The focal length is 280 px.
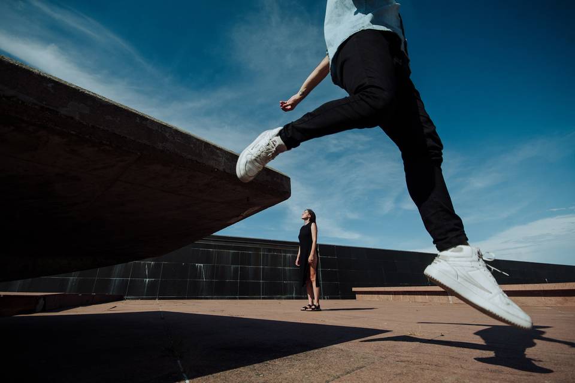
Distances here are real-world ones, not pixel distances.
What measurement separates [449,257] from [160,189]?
1.46m

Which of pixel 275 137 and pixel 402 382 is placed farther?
pixel 275 137

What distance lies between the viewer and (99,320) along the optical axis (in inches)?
102

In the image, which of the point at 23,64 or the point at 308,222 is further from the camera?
the point at 308,222

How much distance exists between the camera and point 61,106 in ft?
3.04

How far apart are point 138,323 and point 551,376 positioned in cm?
260

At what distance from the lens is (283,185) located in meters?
1.69

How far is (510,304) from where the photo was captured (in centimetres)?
123

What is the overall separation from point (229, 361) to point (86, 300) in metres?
5.62

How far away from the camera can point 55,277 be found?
837 centimetres

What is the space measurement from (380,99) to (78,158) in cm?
130

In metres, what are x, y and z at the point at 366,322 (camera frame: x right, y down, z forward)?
(0.73, 1.22, 2.63)

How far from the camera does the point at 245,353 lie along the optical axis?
125cm

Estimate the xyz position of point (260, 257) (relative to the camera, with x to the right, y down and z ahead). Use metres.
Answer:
(-1.01, 2.48, 10.71)

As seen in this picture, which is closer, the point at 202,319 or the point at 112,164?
the point at 112,164

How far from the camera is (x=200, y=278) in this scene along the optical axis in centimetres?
958

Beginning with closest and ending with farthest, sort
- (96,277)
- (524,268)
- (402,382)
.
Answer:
(402,382) < (96,277) < (524,268)

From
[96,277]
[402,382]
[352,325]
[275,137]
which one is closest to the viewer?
[402,382]

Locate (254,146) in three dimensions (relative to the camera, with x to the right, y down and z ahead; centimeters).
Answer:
(-17, -23, 147)

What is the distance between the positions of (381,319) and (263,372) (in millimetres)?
2357

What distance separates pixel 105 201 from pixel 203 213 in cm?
55

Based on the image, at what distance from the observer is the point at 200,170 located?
132 cm

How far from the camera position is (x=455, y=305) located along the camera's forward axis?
664cm
